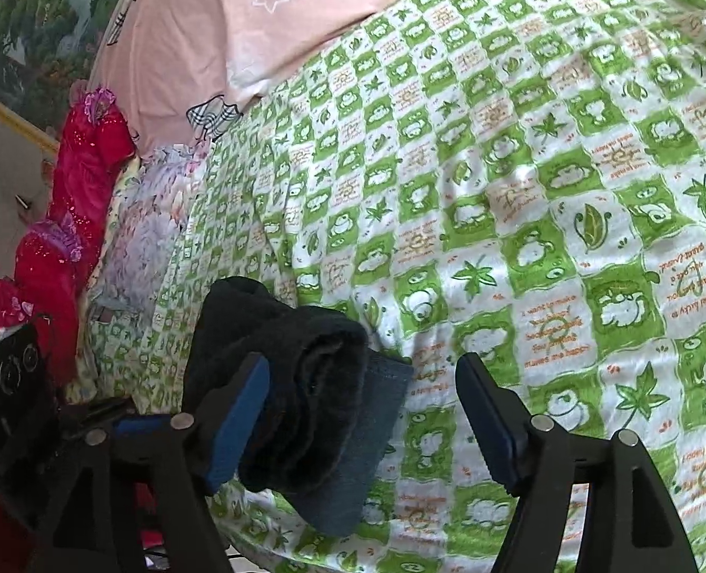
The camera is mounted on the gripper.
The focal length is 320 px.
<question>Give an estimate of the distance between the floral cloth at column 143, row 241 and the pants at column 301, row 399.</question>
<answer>roughly 63.8 cm</answer>
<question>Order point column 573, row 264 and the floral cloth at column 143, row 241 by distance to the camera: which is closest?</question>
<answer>That would be point column 573, row 264.</answer>
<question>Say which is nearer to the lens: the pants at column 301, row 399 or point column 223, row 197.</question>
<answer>It looks like the pants at column 301, row 399 is nearer.</answer>
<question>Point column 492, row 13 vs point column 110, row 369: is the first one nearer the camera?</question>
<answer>yes</answer>
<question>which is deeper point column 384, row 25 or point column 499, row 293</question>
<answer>Point column 384, row 25 lies farther out.</answer>
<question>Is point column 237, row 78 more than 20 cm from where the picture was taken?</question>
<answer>yes</answer>
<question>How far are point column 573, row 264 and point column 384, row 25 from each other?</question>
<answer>About 39.6 cm.</answer>
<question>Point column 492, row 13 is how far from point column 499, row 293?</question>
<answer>Around 32.1 cm, point to point.</answer>
